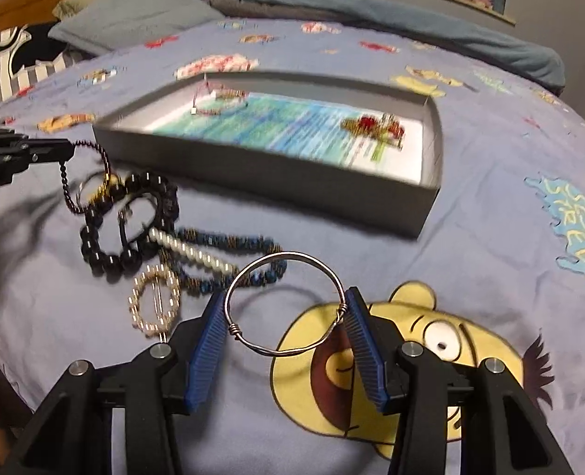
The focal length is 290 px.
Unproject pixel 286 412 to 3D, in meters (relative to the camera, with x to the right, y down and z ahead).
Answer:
(-0.002, 0.075, 0.106)

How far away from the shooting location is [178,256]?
15.6cm

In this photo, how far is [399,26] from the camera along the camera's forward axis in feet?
2.81

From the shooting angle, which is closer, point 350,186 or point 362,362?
point 362,362

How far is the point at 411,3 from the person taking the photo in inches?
58.19

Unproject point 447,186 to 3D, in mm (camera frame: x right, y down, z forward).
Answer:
(118, -38, 194)

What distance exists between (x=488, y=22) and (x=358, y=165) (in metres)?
2.37

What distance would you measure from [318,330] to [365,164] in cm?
13.6

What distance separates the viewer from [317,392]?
0.363ft

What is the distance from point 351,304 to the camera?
0.11 m

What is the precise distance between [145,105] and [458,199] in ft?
1.07

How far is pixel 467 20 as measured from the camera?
137.6 cm

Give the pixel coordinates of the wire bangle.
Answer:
(283, 303)

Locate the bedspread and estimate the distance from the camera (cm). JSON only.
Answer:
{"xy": [497, 256], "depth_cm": 14.5}

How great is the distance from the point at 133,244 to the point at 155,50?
0.71m

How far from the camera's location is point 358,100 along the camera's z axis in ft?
0.94

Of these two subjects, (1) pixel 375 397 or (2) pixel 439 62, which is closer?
(1) pixel 375 397

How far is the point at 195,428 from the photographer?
0.10 metres

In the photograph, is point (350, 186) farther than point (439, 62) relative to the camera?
No
